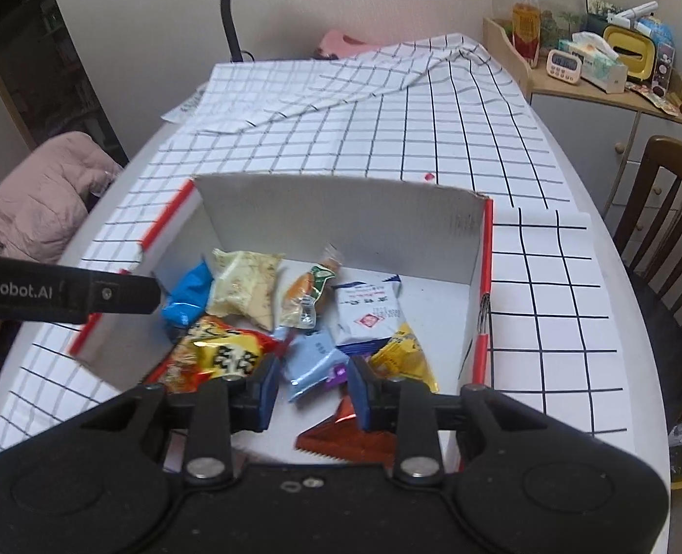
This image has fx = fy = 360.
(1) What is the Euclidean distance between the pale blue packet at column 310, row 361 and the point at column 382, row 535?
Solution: About 24.3cm
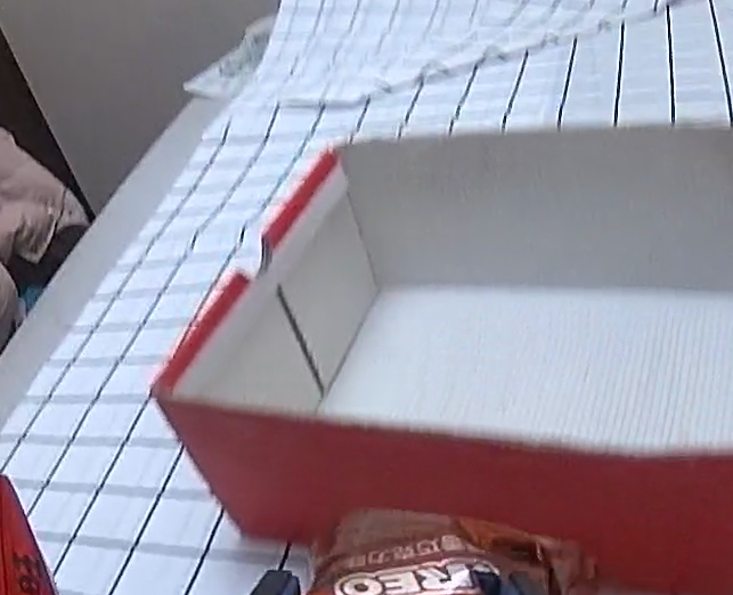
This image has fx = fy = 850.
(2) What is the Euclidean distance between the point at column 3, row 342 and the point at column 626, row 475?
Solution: About 103.7cm
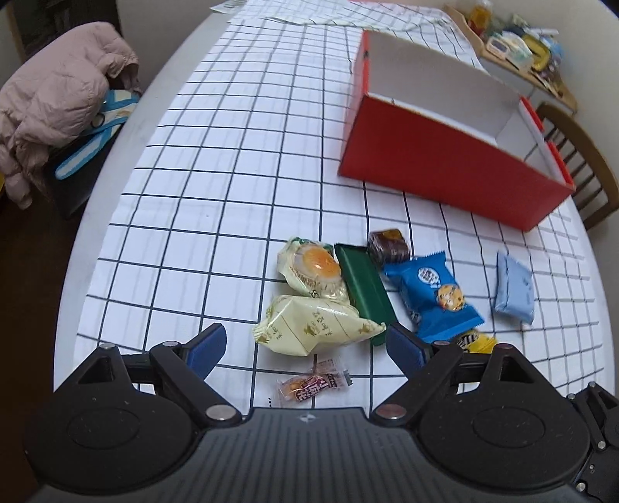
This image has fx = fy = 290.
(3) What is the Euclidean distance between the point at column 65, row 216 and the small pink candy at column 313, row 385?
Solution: About 77.4cm
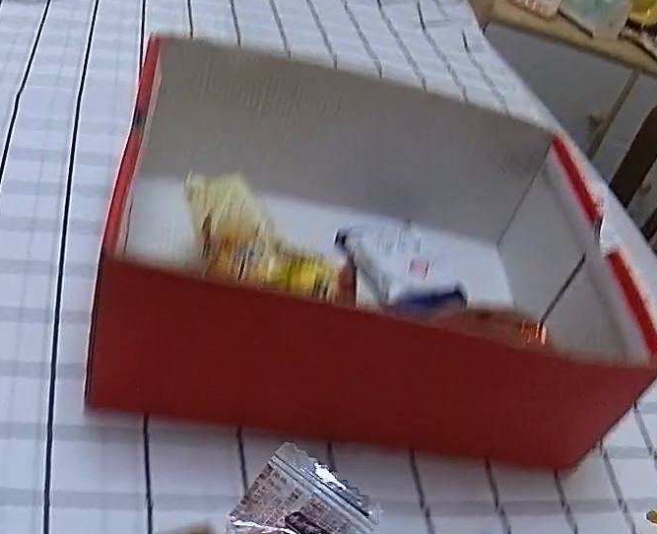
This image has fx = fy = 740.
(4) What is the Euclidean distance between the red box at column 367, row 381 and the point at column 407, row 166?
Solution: About 21.6cm
